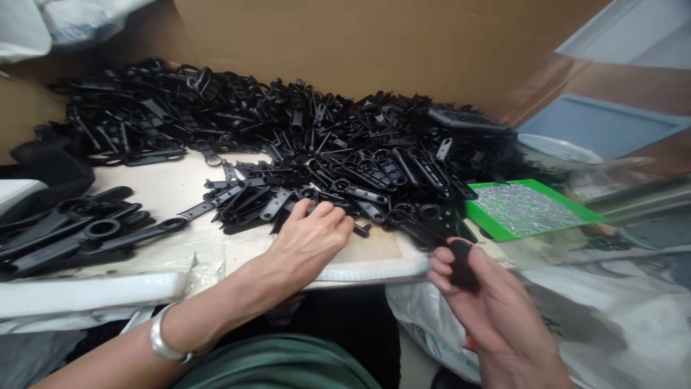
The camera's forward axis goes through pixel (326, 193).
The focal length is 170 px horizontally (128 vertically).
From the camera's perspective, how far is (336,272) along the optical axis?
0.222 m

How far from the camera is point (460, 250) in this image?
0.634 feet

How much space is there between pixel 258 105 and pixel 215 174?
8.48 inches

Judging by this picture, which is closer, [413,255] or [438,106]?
[413,255]

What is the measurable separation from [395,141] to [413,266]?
1.082 feet

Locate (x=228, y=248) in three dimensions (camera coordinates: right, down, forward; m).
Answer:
(-0.137, 0.101, 0.235)

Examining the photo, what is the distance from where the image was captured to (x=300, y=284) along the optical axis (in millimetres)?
152

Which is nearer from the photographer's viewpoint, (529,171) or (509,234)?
(509,234)

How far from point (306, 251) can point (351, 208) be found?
0.145 m

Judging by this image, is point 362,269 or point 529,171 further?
point 529,171

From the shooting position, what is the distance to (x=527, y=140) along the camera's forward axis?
0.470 metres

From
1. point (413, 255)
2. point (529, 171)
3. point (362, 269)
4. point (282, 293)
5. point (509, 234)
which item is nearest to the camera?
point (282, 293)

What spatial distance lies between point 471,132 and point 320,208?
0.516 meters

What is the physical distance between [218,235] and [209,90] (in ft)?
1.264

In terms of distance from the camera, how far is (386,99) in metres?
0.515

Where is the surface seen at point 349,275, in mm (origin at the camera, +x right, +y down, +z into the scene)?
(30, 141, 222)

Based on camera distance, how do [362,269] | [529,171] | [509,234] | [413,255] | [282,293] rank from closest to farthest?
[282,293], [362,269], [413,255], [509,234], [529,171]

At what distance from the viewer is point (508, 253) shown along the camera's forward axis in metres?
0.280

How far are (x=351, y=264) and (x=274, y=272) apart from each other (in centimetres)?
12.4

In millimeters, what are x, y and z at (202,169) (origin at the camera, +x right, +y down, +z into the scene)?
(-261, -70, 355)

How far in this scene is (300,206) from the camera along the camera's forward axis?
199 millimetres

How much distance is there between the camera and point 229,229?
24.1cm

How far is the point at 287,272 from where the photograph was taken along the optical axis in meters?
0.148
